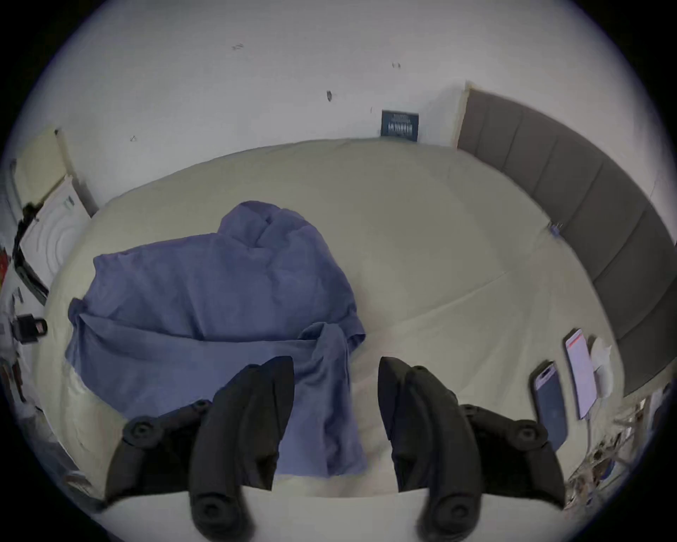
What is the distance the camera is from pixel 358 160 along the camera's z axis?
51.8cm

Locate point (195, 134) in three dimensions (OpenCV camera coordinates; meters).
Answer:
(-0.629, -0.599, 0.592)

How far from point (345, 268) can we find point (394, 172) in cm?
34.1

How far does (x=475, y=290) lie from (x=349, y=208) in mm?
257

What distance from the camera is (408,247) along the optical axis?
0.298m

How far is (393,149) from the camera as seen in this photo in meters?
0.601

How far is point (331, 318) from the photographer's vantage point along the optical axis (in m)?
0.218

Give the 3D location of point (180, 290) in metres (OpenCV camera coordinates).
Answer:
(-0.211, 0.025, 0.214)

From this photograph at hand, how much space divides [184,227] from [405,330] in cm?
46.5

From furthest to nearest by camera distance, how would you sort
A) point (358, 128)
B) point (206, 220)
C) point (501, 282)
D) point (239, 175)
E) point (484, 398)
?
point (358, 128)
point (239, 175)
point (206, 220)
point (501, 282)
point (484, 398)

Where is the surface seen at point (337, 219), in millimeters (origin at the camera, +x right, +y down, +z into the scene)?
(-1, -91, 343)

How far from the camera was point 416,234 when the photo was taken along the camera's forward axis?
0.316 metres

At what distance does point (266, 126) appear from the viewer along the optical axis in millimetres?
653

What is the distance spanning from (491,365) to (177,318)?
0.406 meters

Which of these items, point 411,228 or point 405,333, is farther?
point 411,228

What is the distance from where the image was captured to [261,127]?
653 mm

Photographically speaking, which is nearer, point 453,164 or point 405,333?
point 405,333

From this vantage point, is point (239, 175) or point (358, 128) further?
point (358, 128)

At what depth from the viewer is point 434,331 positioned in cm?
21.6

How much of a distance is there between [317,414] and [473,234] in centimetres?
37.1

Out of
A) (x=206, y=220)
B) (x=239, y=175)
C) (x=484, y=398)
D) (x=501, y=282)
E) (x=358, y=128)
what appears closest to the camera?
(x=484, y=398)

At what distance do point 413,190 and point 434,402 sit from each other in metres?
0.437

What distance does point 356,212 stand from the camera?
35.5 centimetres
